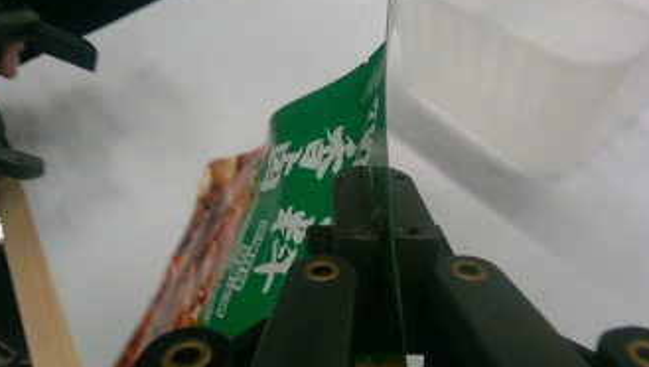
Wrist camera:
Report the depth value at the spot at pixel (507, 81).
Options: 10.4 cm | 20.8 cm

20.8 cm

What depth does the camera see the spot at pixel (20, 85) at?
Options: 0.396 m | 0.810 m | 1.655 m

0.396 m

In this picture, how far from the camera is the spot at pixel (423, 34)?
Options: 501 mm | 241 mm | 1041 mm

241 mm

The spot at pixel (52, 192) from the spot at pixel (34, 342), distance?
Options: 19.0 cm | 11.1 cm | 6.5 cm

11.1 cm

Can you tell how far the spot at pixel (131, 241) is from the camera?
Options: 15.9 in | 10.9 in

10.9 in

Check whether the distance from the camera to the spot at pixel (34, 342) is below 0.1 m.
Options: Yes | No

No

